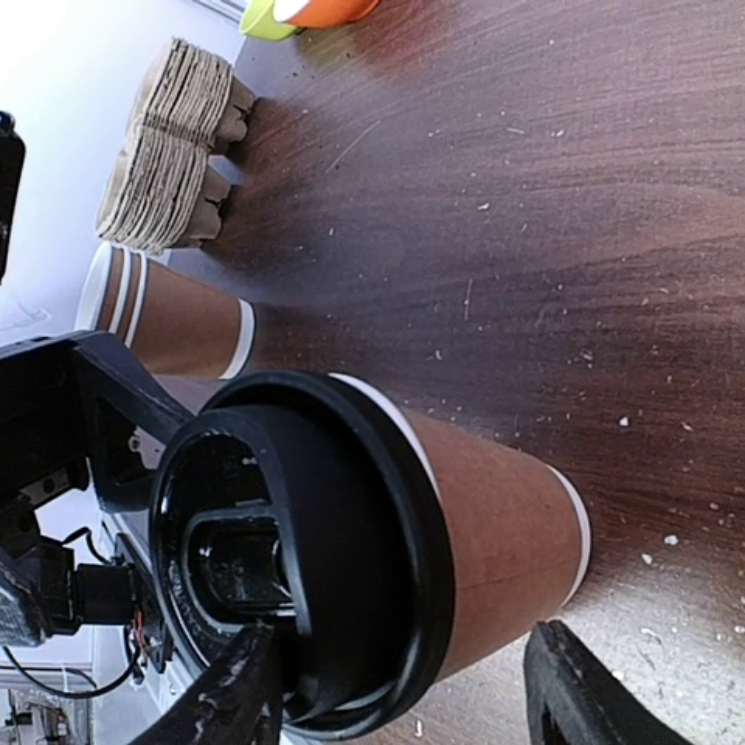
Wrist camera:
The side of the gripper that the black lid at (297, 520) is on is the left.
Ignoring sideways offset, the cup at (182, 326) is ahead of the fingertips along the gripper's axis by 10 inches.
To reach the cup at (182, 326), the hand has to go left.
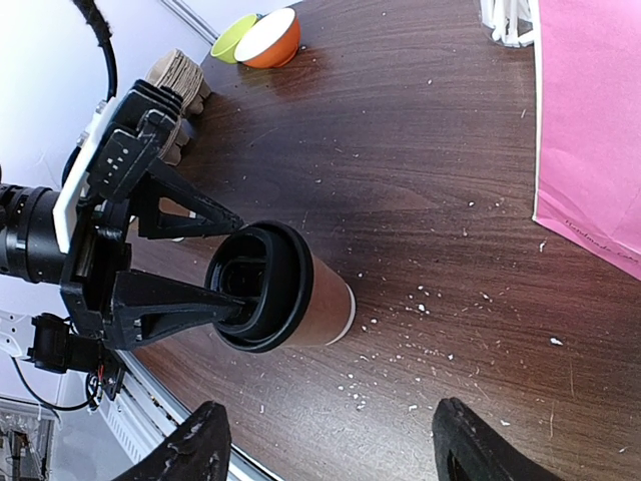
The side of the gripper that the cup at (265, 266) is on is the left.
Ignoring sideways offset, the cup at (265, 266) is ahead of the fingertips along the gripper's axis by 5 inches.
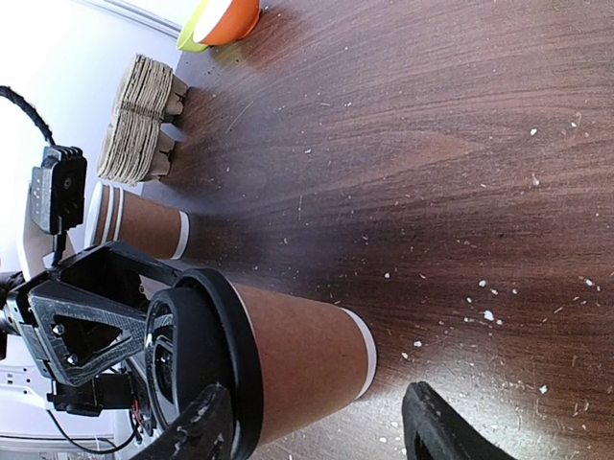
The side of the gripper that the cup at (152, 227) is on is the left.
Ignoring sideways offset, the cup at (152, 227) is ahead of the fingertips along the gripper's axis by 10 inches.
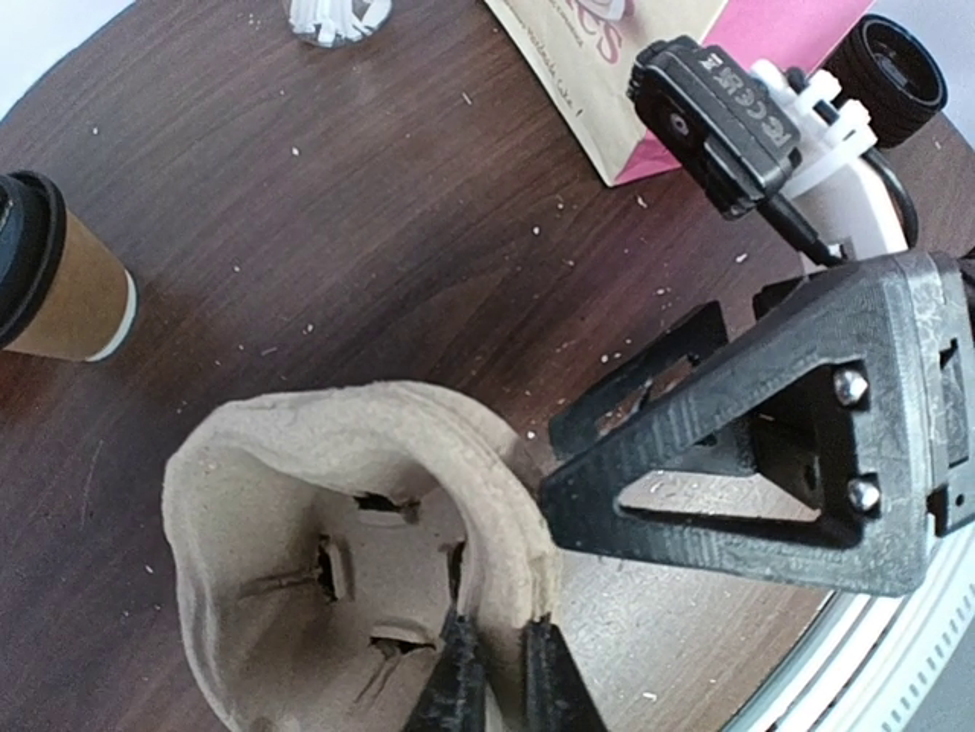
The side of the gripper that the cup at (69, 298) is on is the left.
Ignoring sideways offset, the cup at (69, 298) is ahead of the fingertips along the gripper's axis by 4 inches.
